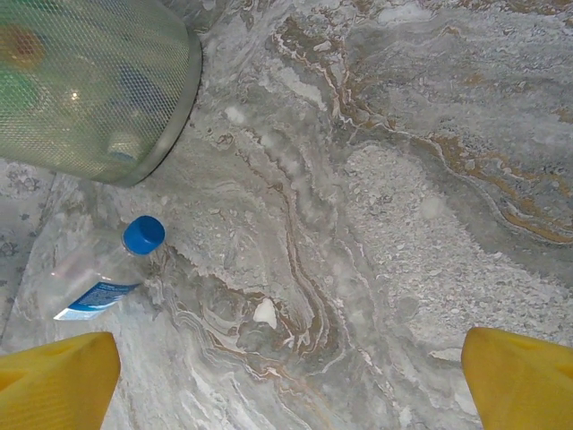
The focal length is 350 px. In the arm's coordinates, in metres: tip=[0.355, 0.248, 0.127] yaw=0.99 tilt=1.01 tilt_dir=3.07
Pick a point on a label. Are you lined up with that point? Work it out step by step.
Label: at (102, 296)
Spot straight below the gripper: (425, 350)
Gap right in the image ≈ -0.273 m
Gap up in the image ≈ 0.053 m
Image right, in the arm's axes = (cos(yaw), sin(yaw)) = (cos(0.99), sin(0.99)) = (0.549, 0.836)
Image up, in the arm's axes = (-sin(yaw), cos(yaw)) = (-0.836, 0.549)
Move = gap right * image right + gap up * image up = -0.273 * (0.549, 0.836) + 0.053 * (-0.836, 0.549) = (-0.194, -0.199) m
New position = tip + move = (0.355, 0.248) + (-0.194, -0.199) = (0.161, 0.049) m
Distance to move = sqrt((-0.194)^2 + (-0.199)^2) = 0.278 m
Lined up (within 0.02 m)? 0.278 >= 0.02, so no
